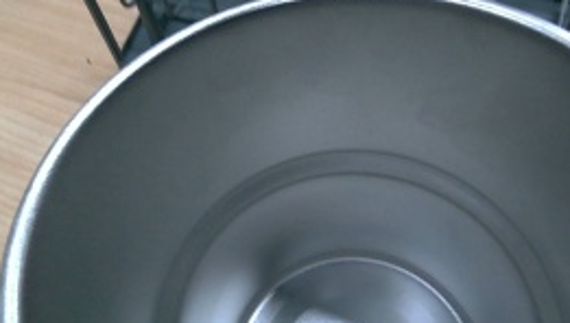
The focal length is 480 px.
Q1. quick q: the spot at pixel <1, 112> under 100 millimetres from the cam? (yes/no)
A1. no

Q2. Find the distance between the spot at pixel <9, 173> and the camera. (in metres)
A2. I'd say 0.243 metres.

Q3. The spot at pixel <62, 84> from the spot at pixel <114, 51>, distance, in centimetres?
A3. Roughly 4.8 centimetres in a straight line.

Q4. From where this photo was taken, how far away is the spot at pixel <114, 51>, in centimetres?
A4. Roughly 25.9 centimetres from the viewpoint.

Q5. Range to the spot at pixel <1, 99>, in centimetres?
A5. The spot at pixel <1, 99> sits about 28.1 centimetres away.

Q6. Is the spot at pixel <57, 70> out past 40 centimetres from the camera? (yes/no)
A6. no

